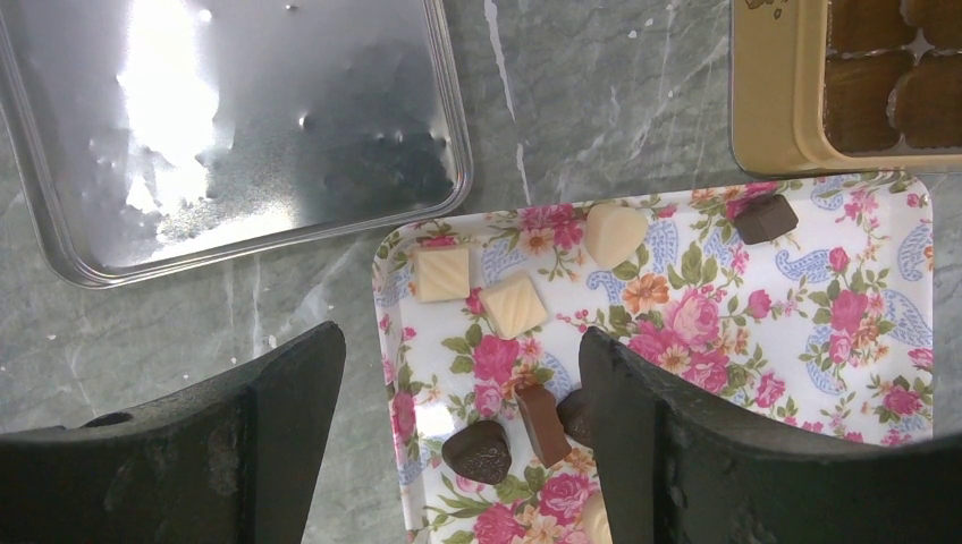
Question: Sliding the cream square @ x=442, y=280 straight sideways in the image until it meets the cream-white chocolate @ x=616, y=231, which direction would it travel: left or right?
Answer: Right.

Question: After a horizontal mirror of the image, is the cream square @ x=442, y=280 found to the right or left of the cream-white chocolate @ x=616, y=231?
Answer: Right.

